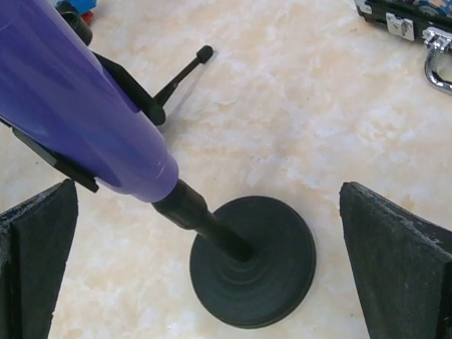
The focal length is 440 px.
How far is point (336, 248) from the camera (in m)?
0.35
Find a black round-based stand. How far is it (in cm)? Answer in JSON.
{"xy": [250, 292], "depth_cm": 34.5}
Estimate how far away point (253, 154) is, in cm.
43.0
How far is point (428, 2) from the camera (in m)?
0.38
